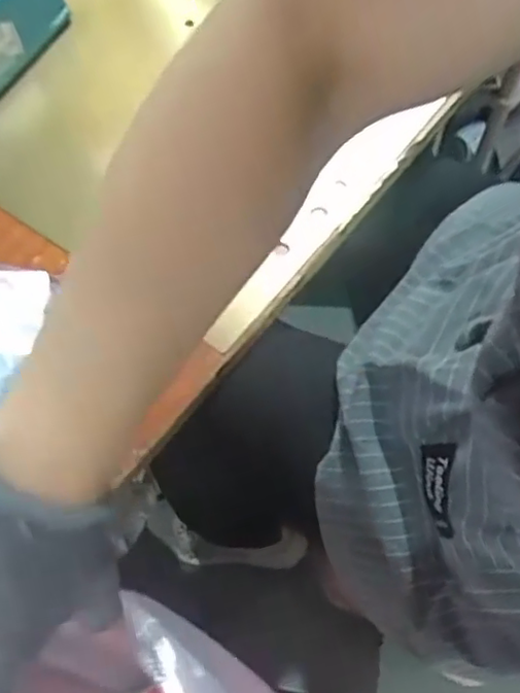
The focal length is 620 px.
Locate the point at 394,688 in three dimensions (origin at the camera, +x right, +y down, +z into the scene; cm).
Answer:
(19.7, 50.2, 82.1)

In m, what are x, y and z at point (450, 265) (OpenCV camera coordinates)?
(0.136, -0.049, 0.474)

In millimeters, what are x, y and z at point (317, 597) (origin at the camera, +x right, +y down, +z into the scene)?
(85, 376, 858)

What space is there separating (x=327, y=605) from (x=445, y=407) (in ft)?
1.920

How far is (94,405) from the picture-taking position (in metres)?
0.260

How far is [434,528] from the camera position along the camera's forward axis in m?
0.410

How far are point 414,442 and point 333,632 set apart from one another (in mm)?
565

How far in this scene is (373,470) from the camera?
423 millimetres

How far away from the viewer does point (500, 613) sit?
350 mm

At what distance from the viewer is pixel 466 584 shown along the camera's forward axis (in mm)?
365

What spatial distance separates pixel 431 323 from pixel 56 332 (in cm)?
26.8

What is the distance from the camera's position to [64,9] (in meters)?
0.665

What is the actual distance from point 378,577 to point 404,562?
3.8 centimetres

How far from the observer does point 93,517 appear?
0.819 ft

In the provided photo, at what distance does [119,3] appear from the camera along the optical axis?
758 mm

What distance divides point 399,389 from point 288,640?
58.1 centimetres

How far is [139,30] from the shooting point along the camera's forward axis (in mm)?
796
